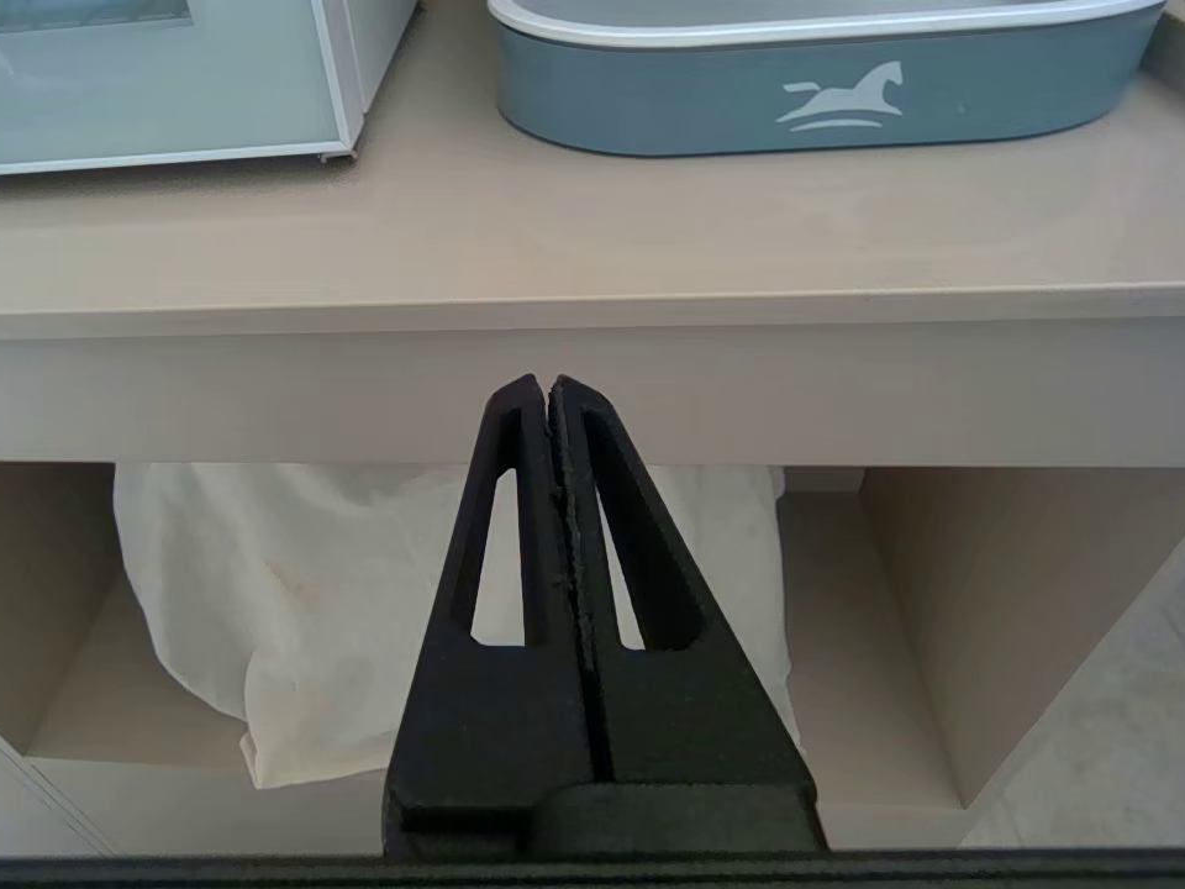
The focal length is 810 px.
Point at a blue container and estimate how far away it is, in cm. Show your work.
Position in the image: (651, 78)
Opposite edges: (503, 77), (1132, 77)
Apparent size = 1132 - 503 = 629 px
Actual size ≈ 30.3 cm
Distance from the camera = focal length * actual size / apparent size = 810 * 30.3 / 629 = 39.0 cm
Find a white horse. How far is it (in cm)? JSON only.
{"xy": [837, 100], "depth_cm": 37.3}
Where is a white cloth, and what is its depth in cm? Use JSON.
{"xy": [283, 553], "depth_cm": 61.7}
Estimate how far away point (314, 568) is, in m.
0.621
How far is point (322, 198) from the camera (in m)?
0.401
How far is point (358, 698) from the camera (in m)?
0.677
